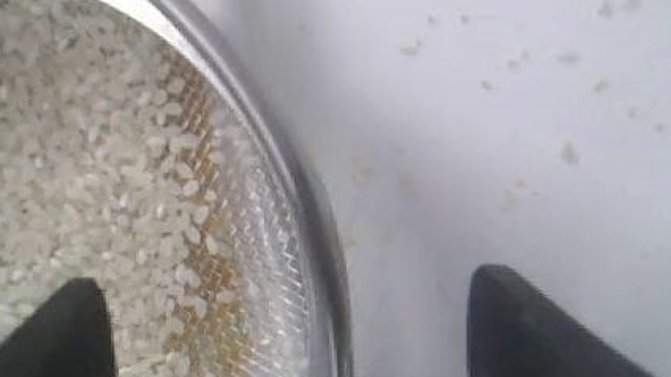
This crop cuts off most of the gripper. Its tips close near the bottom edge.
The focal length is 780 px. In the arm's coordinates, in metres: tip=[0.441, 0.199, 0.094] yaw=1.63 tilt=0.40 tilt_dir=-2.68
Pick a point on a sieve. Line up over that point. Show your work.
Sieve: pixel (276, 205)
Spot straight below the gripper: (301, 317)
Offset right in the picture ~ -0.007 m
Offset up in the picture ~ 0.023 m
Picture right, in the arm's axes = (cos(yaw), sin(yaw)) = (cos(1.63), sin(1.63)) = (-0.059, 0.998)
Picture up, in the arm's axes = (-sin(yaw), cos(yaw)) = (-0.998, -0.059)
Move = offset right * picture right + offset up * picture up = -0.007 * (-0.059, 0.998) + 0.023 * (-0.998, -0.059) = (-0.023, -0.008) m
Target = tip + move = (0.441, 0.199) + (-0.023, -0.008) = (0.418, 0.191) m
Distance to move = sqrt((-0.023)**2 + (-0.008)**2) = 0.024 m
Lined up to begin with (within 0.02 m)? 0.024 >= 0.02, so no
